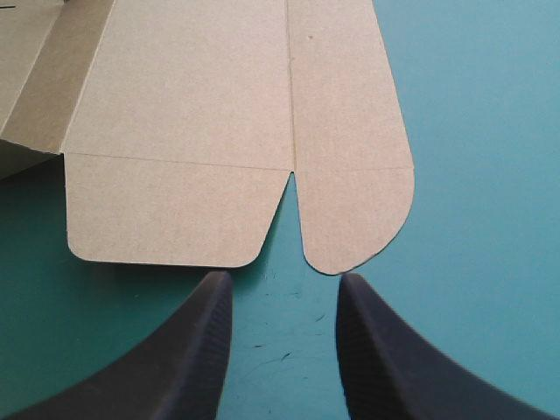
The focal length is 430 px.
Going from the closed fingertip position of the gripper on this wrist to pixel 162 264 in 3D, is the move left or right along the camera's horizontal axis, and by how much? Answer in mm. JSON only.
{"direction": "left", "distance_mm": 78}

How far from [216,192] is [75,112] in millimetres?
150

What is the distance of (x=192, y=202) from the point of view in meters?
0.33

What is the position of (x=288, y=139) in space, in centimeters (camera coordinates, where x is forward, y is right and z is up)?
(37.9, 0.8, 4.4)

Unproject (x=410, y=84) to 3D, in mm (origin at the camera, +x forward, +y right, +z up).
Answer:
(416, 126, 101)

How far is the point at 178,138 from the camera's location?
37.0cm

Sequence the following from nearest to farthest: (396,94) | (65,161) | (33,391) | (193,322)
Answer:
(193,322), (33,391), (65,161), (396,94)

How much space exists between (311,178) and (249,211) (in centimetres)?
6.1

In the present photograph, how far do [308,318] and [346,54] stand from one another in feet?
0.91

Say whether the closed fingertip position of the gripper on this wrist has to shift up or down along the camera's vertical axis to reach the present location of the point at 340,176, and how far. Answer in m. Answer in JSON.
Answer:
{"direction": "up", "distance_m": 0.043}

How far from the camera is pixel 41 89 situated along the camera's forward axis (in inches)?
16.31

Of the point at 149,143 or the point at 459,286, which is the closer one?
the point at 459,286

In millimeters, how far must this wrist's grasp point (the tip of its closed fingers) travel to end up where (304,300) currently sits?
179

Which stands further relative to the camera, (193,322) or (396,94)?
(396,94)

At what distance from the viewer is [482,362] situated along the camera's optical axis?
26.8 cm

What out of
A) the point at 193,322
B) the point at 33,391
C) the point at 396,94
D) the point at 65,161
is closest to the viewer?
the point at 193,322

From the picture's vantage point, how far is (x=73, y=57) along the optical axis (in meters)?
0.44

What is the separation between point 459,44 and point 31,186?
42.7 centimetres

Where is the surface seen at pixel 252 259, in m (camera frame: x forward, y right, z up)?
(0.296, -0.018, -0.048)

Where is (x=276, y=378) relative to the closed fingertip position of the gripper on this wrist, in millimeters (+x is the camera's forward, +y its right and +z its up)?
(145, -3, -84)

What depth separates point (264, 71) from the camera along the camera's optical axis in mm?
435

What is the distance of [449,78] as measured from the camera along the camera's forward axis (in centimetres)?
41.9

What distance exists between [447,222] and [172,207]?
0.673 feet

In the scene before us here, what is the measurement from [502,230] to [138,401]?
1.040 feet

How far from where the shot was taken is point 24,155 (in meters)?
0.34

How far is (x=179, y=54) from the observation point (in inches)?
17.43
